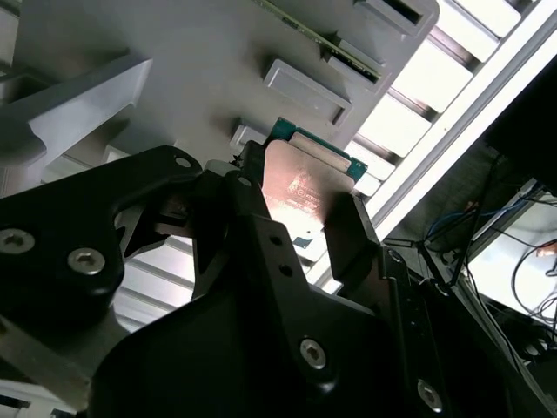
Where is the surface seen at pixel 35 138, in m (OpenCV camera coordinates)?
(-0.079, -0.023, 0.111)

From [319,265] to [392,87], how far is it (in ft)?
0.54

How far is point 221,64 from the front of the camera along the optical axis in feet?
0.72

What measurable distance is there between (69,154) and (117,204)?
0.703 feet

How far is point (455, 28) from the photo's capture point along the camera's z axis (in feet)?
0.70

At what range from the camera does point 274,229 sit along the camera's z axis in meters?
0.09

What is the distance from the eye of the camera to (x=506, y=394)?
0.08 meters

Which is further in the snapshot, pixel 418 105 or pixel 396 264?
pixel 418 105

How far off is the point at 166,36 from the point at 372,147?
15.9cm

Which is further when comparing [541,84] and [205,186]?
[541,84]

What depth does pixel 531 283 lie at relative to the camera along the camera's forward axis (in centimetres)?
131.1

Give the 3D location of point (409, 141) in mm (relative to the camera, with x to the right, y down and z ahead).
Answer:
(98, -48, 254)

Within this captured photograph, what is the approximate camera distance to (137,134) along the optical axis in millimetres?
233

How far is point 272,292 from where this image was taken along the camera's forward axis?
0.231 feet

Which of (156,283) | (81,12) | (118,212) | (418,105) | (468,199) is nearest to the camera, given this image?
(118,212)

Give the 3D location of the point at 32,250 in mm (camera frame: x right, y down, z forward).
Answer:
(-44, 8, 61)

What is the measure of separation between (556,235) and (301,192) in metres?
1.41

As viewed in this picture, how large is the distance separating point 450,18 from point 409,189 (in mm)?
121

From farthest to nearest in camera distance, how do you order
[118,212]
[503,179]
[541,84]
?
[503,179] → [541,84] → [118,212]

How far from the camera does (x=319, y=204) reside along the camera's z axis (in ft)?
0.50

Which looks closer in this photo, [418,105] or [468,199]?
[418,105]

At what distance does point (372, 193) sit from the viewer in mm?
278

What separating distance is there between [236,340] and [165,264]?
0.27m
